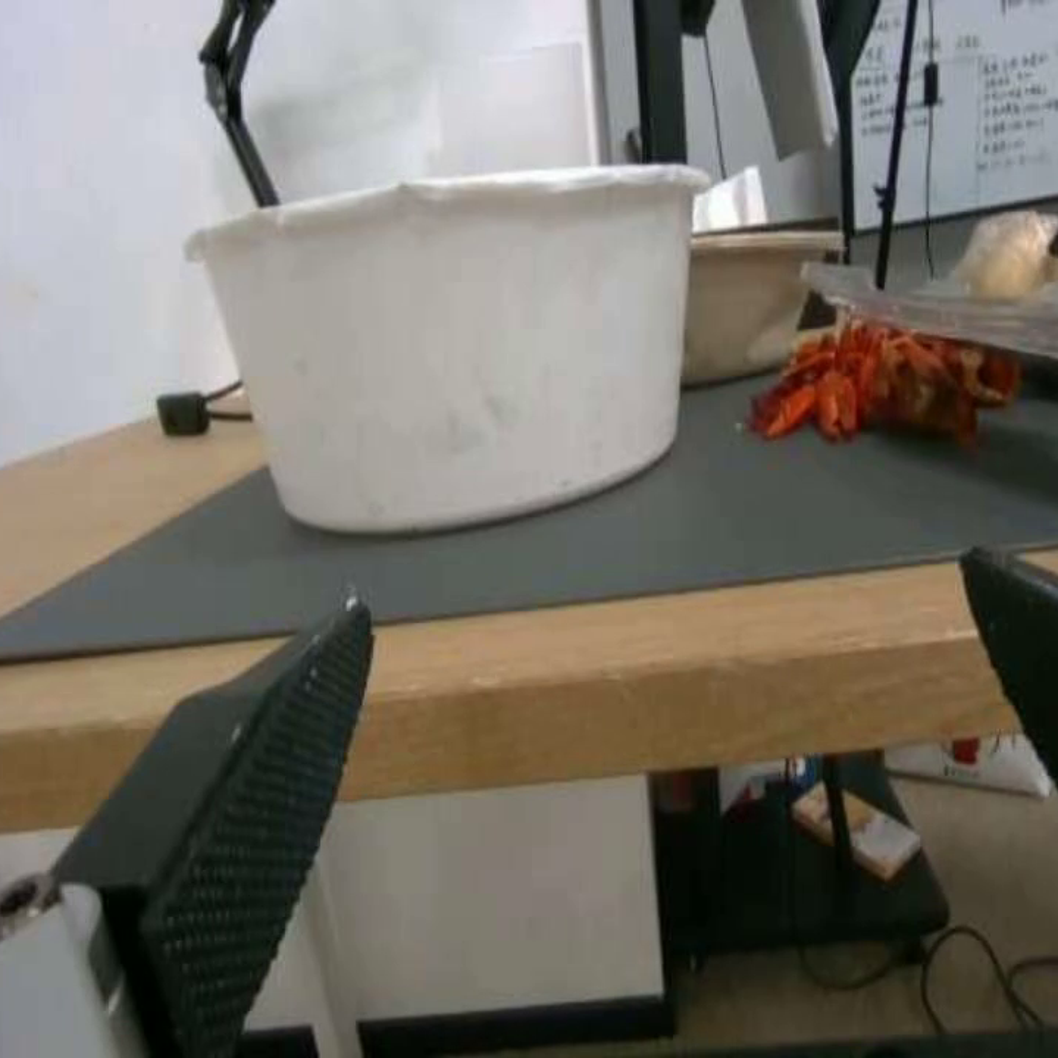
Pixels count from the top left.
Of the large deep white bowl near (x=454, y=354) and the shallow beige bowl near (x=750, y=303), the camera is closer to the large deep white bowl.
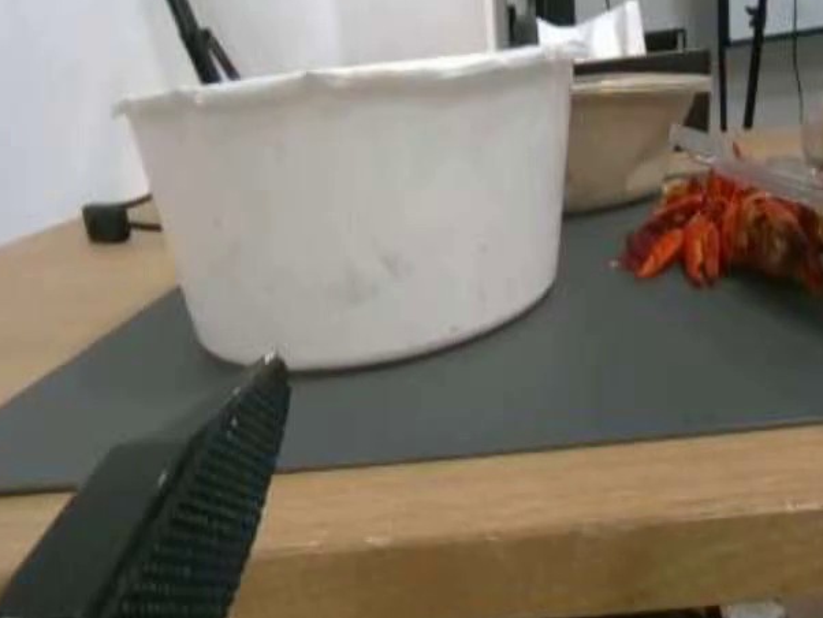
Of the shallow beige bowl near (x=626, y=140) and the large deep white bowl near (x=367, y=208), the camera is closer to the large deep white bowl.
